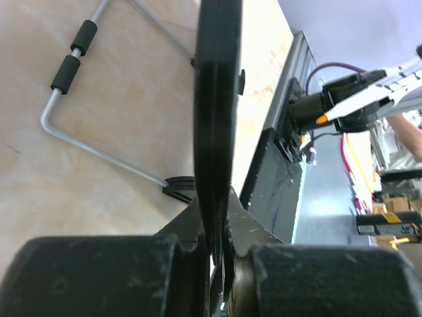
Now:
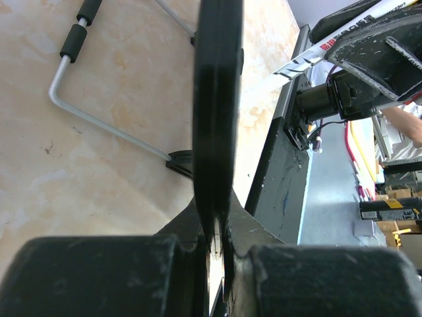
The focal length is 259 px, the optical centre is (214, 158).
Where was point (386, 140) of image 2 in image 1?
[383, 149]
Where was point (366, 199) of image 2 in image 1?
[363, 212]
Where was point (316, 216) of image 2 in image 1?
[309, 233]
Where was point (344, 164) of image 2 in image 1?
[340, 176]
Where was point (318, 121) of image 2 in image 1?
[311, 132]
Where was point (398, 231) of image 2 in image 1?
[396, 240]
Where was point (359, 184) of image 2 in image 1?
[355, 196]
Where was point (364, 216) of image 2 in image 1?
[360, 231]
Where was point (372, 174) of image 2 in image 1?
[369, 185]
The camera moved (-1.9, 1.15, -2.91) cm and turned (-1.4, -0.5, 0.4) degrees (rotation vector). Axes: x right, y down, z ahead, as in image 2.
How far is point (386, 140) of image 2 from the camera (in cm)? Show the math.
Match in image 1: (383, 149)
Lens distortion: small
With the camera's turn undone = (383, 149) rotated by (1.4, 0.5, -0.4) degrees = (386, 141)
Parallax in y = 141 - 140 = 1 px, too small to triangulate
Depth ≈ 132.2 cm
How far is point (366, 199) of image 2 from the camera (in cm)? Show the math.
Match in image 1: (363, 212)
Lens distortion: small
With the camera's turn undone = (363, 212) rotated by (1.4, 0.5, -0.4) degrees = (366, 205)
Parallax in y = 205 - 199 = 6 px, too small to triangulate
Depth ≈ 79.7 cm
